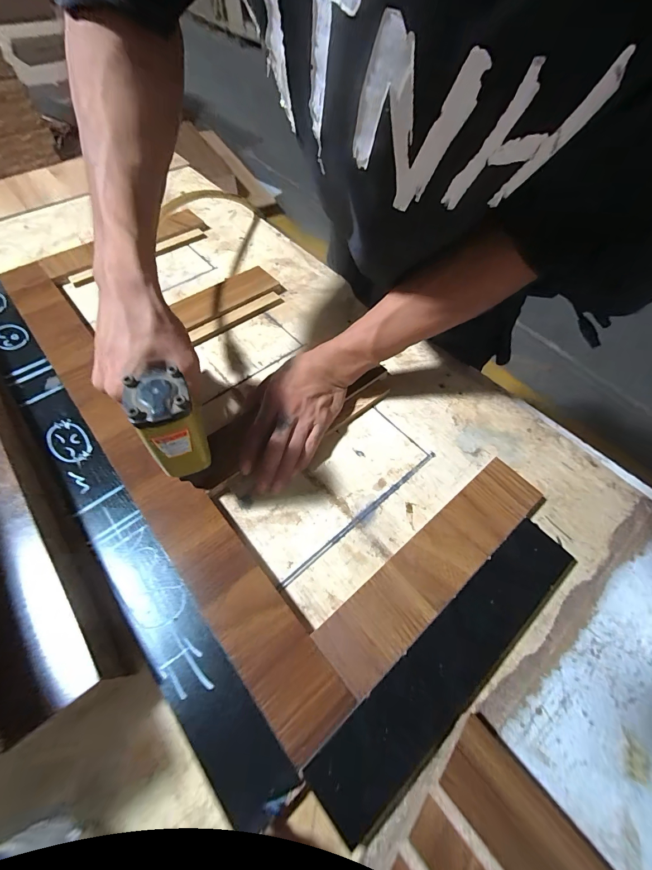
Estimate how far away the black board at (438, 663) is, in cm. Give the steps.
Edge pixels: (559, 544), (328, 815)
Actual size: about 30.1 cm
Size in the image = sqrt((559 - 328)^2 + (815 - 544)^2) = 356 px
Focal length: about 360 px
Depth = focal length * actual size / size in the image = 360 * 30.1 / 356 = 30.4 cm
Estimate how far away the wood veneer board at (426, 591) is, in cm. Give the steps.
Edge pixels: (334, 668), (524, 479)
Actual size: about 25.6 cm
Size in the image = sqrt((524 - 334)^2 + (668 - 479)^2) = 268 px
Depth = focal length * actual size / size in the image = 360 * 25.6 / 268 = 34.4 cm
